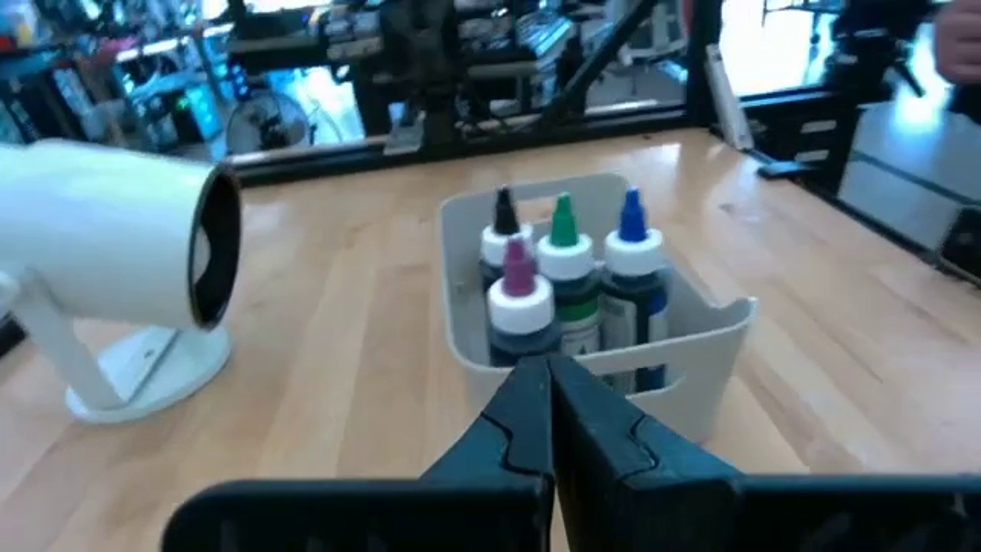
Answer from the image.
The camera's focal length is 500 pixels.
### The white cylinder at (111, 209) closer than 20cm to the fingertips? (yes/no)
no

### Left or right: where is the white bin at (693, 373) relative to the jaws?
right

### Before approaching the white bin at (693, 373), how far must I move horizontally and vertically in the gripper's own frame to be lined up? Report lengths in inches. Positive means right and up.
[3.2, -2.4]

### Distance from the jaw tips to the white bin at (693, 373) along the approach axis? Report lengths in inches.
4.0

